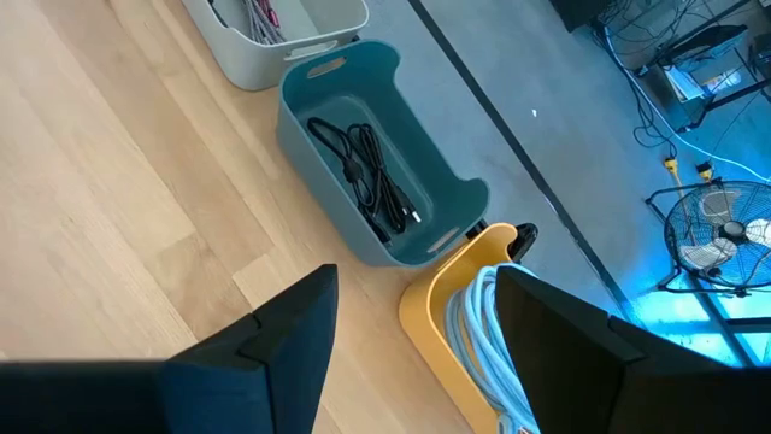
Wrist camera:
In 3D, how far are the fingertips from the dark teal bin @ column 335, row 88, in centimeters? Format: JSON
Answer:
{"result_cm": 34.1}
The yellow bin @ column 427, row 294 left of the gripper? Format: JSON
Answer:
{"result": false}
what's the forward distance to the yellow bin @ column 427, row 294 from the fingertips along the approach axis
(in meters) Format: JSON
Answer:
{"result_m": 0.180}
